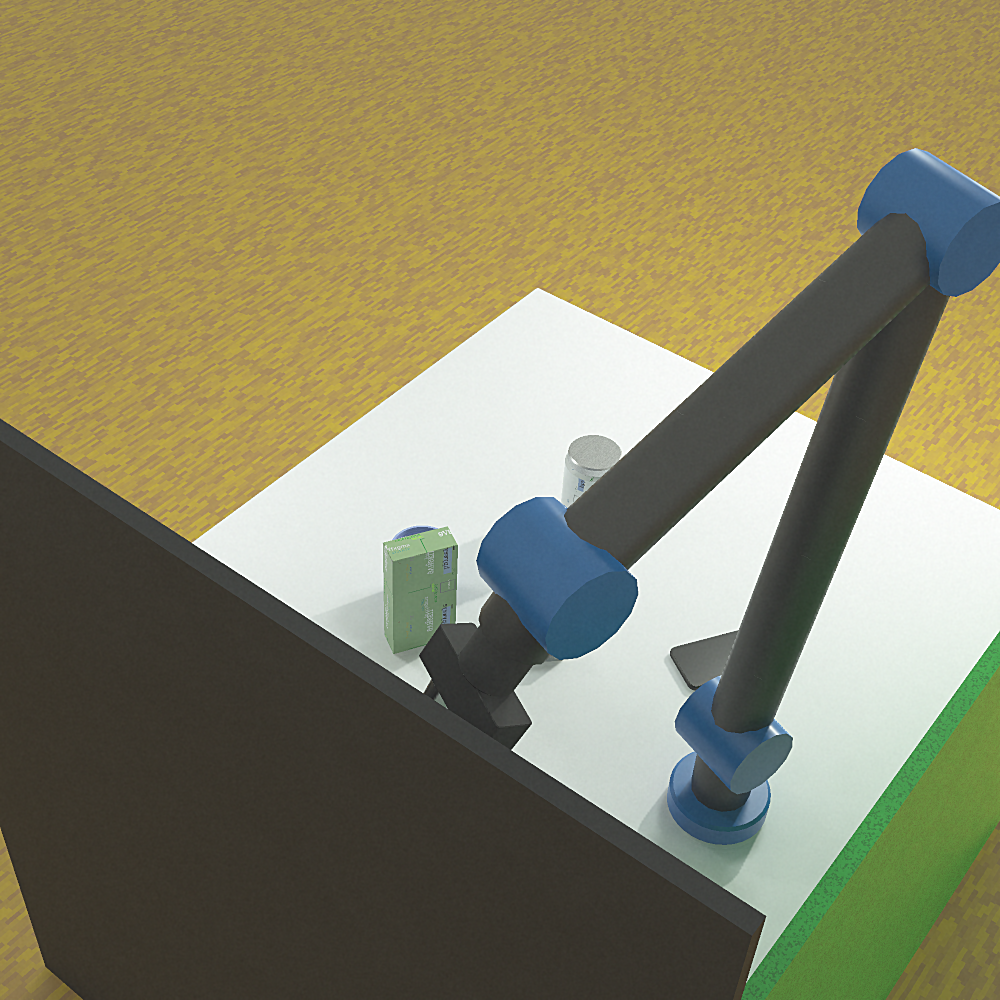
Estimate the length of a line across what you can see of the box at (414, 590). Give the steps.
Actual span: about 9.6 cm
Opposite edges: (384, 590), (456, 590)
Span in the image = 456 - 384 = 72 px
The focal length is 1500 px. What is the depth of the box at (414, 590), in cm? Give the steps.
Distance from the camera = focal length * actual span / span in the image = 1500 * 9.6 / 72 = 200.0 cm
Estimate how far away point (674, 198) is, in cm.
402.9
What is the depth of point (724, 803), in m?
1.768
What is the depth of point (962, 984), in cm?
237.7
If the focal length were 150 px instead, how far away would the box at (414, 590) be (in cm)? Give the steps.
Distance from the camera = focal length * actual span / span in the image = 150 * 9.6 / 72 = 20.0 cm
